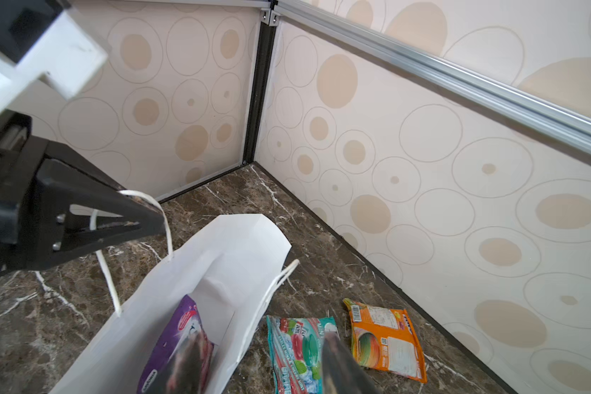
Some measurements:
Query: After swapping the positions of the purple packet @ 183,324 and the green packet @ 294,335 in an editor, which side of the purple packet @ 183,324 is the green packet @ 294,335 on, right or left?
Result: left
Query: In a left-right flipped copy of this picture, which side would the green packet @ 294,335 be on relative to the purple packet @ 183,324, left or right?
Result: left
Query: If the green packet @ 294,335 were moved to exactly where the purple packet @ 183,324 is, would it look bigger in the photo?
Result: yes
